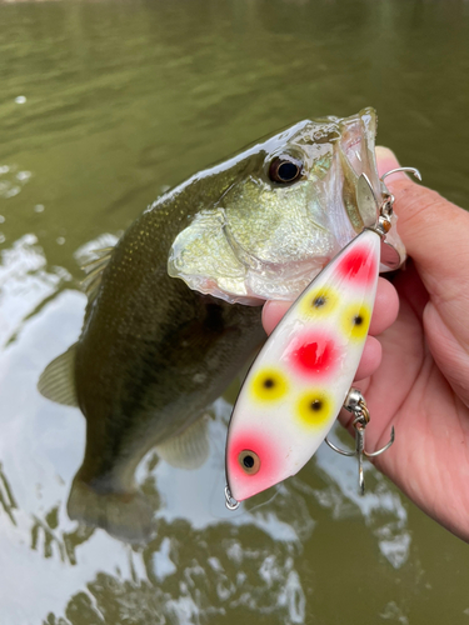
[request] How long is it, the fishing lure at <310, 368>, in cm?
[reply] around 12 centimetres
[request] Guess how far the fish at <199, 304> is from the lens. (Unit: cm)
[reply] Roughly 23 centimetres from the viewpoint.
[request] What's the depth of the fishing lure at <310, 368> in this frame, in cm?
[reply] Roughly 18 centimetres from the viewpoint.
